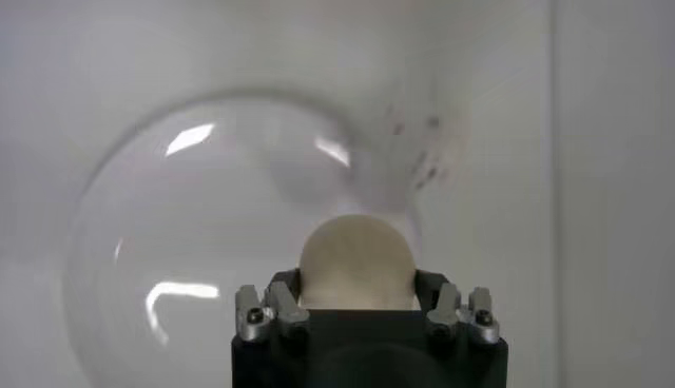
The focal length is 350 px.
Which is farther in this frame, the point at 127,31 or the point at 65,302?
the point at 127,31

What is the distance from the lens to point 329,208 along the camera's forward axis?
1.154 feet

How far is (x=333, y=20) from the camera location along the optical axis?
36.8 centimetres

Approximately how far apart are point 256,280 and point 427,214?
19.0cm

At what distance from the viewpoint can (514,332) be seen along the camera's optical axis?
1.293 ft

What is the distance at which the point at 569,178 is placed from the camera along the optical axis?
0.393 metres

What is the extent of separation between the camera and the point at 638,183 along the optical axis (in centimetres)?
31.5

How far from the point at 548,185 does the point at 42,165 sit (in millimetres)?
522

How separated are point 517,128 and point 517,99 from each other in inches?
1.32

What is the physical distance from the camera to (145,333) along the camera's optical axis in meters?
0.320

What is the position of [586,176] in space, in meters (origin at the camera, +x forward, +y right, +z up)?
(0.369, 0.261, 0.023)

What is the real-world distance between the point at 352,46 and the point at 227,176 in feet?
0.619

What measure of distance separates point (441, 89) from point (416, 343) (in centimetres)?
31.0

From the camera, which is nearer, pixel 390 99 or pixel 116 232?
pixel 116 232

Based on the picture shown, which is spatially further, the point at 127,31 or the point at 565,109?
the point at 565,109

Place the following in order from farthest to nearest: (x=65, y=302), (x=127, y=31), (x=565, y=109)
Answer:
(x=565, y=109) → (x=127, y=31) → (x=65, y=302)

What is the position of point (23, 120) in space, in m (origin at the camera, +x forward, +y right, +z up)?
(0.313, -0.287, 0.070)

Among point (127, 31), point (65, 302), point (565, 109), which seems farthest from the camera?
point (565, 109)

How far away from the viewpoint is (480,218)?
0.389 metres

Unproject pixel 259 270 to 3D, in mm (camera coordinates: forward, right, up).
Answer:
(340, -79, -70)

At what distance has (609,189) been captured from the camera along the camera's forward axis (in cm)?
34.4

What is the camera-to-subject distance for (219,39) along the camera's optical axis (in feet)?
1.138

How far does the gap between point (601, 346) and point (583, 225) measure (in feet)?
0.405
